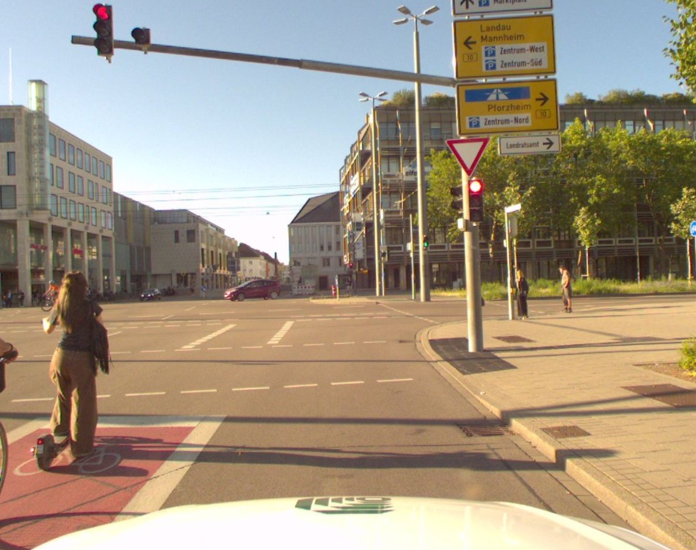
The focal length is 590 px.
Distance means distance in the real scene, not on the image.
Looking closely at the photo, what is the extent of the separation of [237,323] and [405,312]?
6.88 metres

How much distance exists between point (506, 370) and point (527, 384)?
3.15 feet

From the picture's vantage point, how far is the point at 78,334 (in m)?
5.11

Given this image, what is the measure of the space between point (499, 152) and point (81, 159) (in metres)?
76.3

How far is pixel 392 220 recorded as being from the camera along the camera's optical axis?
66.0m

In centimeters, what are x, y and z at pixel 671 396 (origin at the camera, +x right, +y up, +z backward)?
(355, -132, -652)

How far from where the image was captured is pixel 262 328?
17.8 metres

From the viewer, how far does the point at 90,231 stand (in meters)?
78.6

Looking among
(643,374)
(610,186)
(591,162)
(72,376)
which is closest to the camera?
(72,376)

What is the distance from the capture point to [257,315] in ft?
76.3

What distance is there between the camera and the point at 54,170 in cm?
6860

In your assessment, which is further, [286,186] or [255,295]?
[255,295]

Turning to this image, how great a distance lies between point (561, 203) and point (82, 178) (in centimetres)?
6035

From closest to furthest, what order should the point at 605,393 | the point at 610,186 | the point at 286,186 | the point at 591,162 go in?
the point at 605,393
the point at 286,186
the point at 610,186
the point at 591,162

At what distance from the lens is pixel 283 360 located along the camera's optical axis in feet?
35.0

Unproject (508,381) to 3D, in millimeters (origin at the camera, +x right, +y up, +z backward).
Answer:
(2216, -1456, -8173)

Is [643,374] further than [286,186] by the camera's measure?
No

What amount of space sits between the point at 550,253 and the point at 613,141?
1565cm

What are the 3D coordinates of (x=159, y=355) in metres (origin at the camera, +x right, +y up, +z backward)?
(-3.78, -1.59, -11.67)

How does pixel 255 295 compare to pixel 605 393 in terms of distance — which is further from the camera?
pixel 255 295

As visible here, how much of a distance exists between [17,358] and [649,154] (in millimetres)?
63689

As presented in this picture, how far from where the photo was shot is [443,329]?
15.7 metres

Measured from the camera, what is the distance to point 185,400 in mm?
7309
